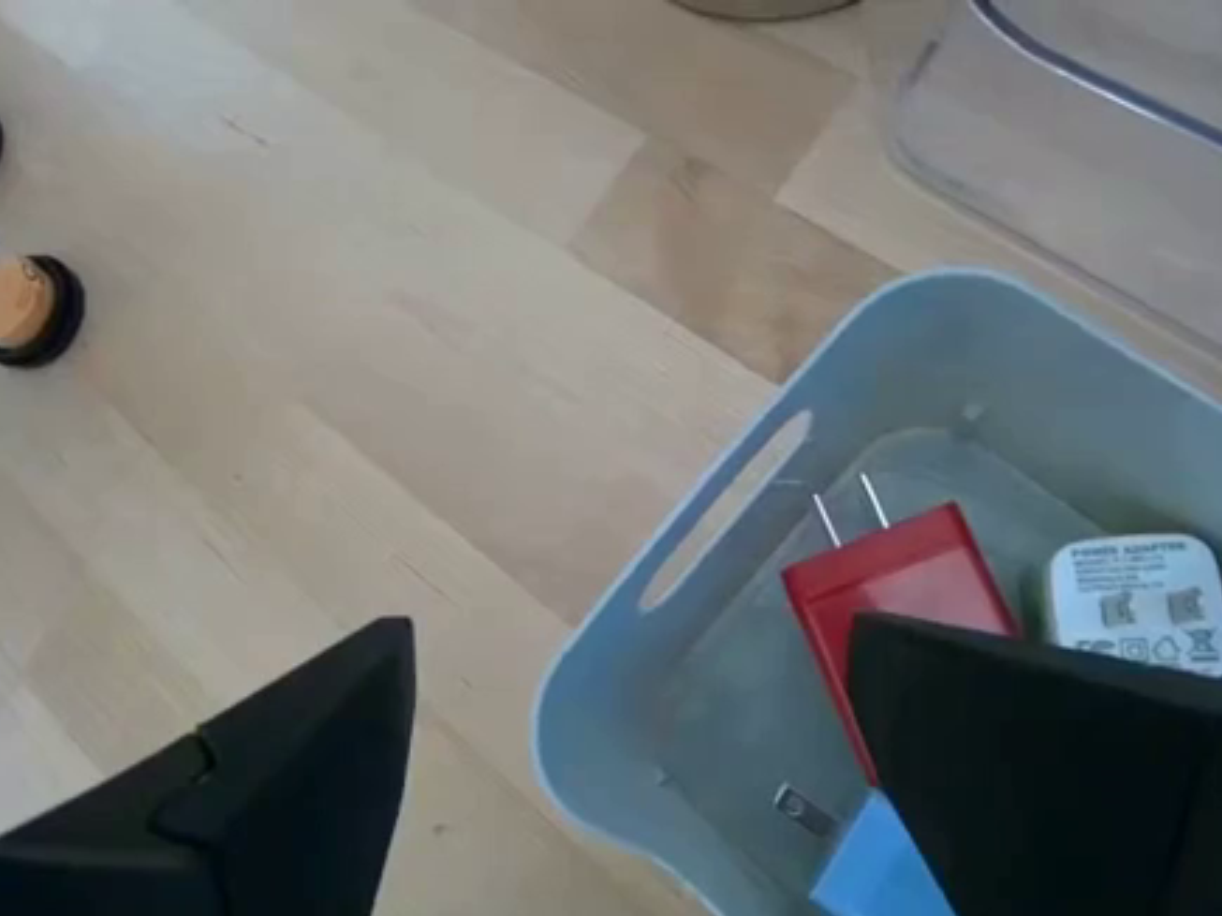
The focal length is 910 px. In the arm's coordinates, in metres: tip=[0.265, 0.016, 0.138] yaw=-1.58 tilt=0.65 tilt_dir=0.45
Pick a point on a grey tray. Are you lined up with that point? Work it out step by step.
Grey tray: at (644, 633)
Spot straight below the gripper: (774, 686)
Error right in the image ≈ -0.025 m
Error up in the image ≈ 0.012 m
Image right, in the arm's axes = (cos(yaw), sin(yaw)) = (cos(-1.58), sin(-1.58)) = (-0.009, -1.000)
Image up, in the arm's axes = (-sin(yaw), cos(yaw)) = (1.000, -0.009)
Move = error right * image right + error up * image up = -0.025 * (-0.009, -1.000) + 0.012 * (1.000, -0.009) = (0.012, 0.025) m
New position = tip + move = (0.265, 0.016) + (0.012, 0.025) = (0.277, 0.041) m
Length of the move = sqrt(0.012^2 + 0.025^2) = 0.028 m
Lined up (within 0.02 m)? 0.028 >= 0.02, so no
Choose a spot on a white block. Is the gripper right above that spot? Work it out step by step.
White block: at (1127, 597)
Spot straight below the gripper: (774, 686)
Error right in the image ≈ 0.078 m
Error up in the image ≈ 0.018 m
Image right, in the arm's axes = (cos(yaw), sin(yaw)) = (cos(-1.58), sin(-1.58)) = (-0.009, -1.000)
Image up, in the arm's axes = (-sin(yaw), cos(yaw)) = (1.000, -0.009)
Move = error right * image right + error up * image up = 0.078 * (-0.009, -1.000) + 0.018 * (1.000, -0.009) = (0.017, -0.078) m
New position = tip + move = (0.265, 0.016) + (0.017, -0.078) = (0.282, -0.062) m
Length of the move = sqrt(0.017^2 + (-0.078)^2) = 0.080 m
Lined up (within 0.02 m)? 0.080 >= 0.02, so no
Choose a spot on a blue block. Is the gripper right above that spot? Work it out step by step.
Blue block: at (897, 872)
Spot straight below the gripper: (774, 686)
Error right in the image ≈ 0.027 m
Error up in the image ≈ -0.039 m
Image right, in the arm's axes = (cos(yaw), sin(yaw)) = (cos(-1.58), sin(-1.58)) = (-0.009, -1.000)
Image up, in the arm's axes = (-sin(yaw), cos(yaw)) = (1.000, -0.009)
Move = error right * image right + error up * image up = 0.027 * (-0.009, -1.000) + (-0.039) * (1.000, -0.009) = (-0.039, -0.027) m
New position = tip + move = (0.265, 0.016) + (-0.039, -0.027) = (0.226, -0.011) m
Length of the move = sqrt((-0.039)^2 + (-0.027)^2) = 0.047 m
Lined up (within 0.02 m)? 0.047 >= 0.02, so no
